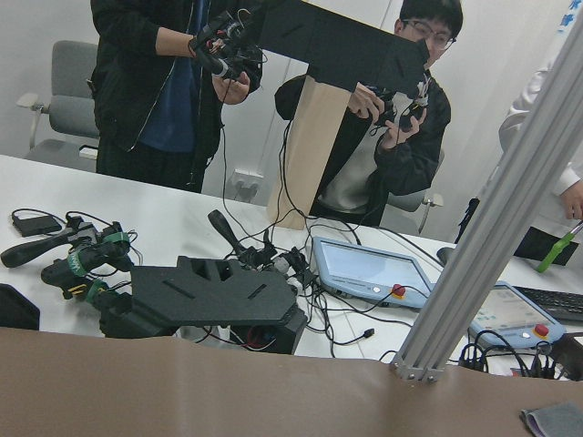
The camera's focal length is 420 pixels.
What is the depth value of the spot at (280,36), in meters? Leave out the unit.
0.927
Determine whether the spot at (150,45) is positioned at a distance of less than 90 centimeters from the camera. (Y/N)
N.
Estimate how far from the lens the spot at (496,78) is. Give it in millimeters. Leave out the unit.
2520
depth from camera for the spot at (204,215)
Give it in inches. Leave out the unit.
43.1
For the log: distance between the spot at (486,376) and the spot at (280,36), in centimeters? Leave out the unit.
77.5
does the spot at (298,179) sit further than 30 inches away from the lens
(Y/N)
Y.
